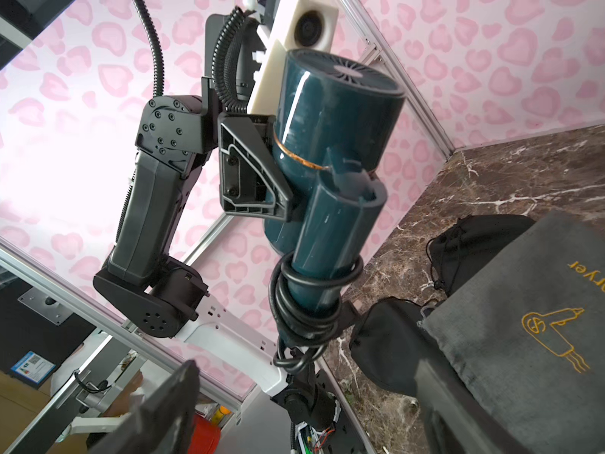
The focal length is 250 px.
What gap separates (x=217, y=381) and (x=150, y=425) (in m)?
0.818

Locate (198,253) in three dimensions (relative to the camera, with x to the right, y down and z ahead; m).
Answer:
(-0.276, 0.066, 0.682)

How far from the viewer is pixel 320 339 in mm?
158

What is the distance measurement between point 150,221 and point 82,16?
0.608 metres

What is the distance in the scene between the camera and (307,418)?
454 mm

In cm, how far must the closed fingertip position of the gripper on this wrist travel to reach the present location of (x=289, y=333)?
5.9

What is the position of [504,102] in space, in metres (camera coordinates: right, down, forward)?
(0.506, -0.290, 0.627)

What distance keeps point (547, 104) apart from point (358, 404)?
0.728m

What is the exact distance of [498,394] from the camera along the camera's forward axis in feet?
0.998

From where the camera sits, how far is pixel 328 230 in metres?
0.112

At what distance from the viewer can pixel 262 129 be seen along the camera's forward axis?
7.21 inches

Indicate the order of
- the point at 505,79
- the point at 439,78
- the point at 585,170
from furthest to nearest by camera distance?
the point at 439,78
the point at 505,79
the point at 585,170

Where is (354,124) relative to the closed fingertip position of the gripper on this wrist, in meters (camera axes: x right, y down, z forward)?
(0.023, -0.096, 0.026)

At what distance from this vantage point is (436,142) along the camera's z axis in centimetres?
85.4

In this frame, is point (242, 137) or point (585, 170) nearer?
point (242, 137)

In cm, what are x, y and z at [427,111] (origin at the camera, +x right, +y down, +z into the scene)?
(40.5, -34.6, 81.1)

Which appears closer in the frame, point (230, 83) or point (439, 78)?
point (230, 83)

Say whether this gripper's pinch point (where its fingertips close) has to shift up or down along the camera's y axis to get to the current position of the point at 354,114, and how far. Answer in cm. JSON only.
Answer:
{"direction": "up", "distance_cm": 10.0}

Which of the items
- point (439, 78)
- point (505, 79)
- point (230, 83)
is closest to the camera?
point (230, 83)

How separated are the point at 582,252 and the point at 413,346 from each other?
0.797 feet

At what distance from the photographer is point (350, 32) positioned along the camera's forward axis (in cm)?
74.3

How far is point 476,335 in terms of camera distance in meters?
0.331

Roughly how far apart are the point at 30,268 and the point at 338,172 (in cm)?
80.4

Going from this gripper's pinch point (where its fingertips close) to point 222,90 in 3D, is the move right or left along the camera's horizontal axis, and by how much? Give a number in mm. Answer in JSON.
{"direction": "left", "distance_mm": 76}

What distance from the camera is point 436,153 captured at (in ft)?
2.870

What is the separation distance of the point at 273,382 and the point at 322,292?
14.63 inches

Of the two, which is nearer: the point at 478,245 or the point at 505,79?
the point at 478,245
